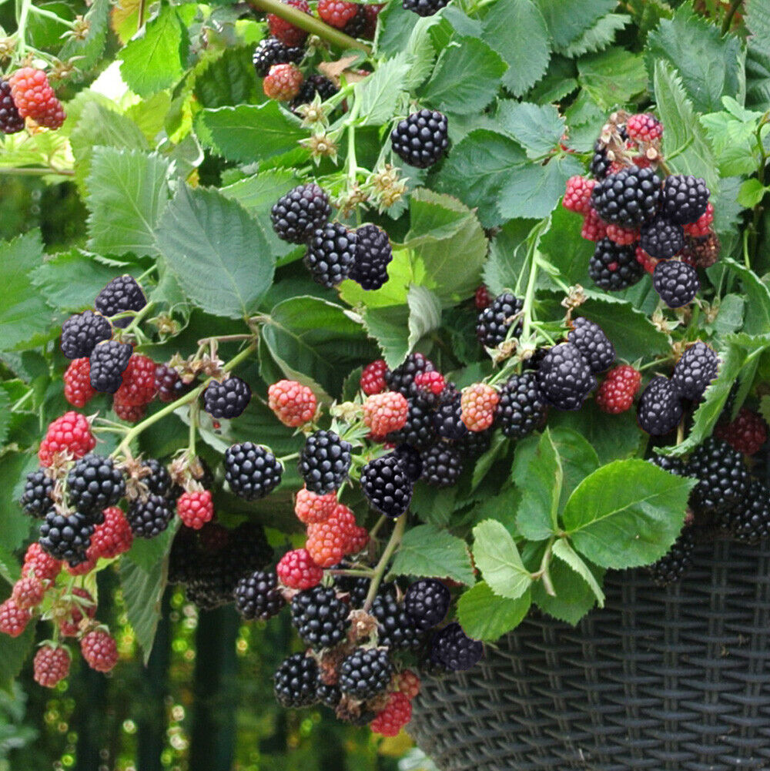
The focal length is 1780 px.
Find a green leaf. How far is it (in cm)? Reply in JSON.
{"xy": [626, 514], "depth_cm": 65.4}
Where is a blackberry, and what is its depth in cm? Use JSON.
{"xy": [717, 477], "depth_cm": 66.2}
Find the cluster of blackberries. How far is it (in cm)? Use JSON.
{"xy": [643, 213], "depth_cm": 64.3}
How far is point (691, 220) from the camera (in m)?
0.648
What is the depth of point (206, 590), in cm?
79.7
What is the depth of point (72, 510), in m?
0.652
